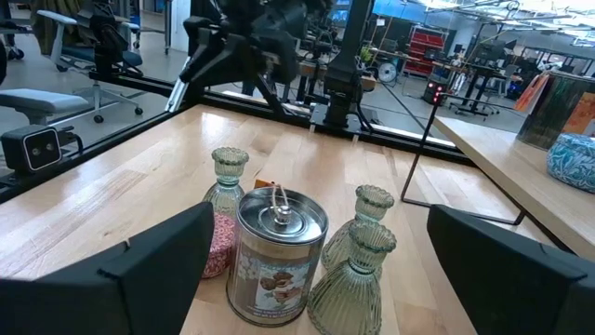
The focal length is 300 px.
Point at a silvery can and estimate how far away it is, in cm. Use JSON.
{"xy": [282, 226], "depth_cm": 22.6}
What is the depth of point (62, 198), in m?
0.340
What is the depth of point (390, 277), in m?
0.333
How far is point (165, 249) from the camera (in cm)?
7.4
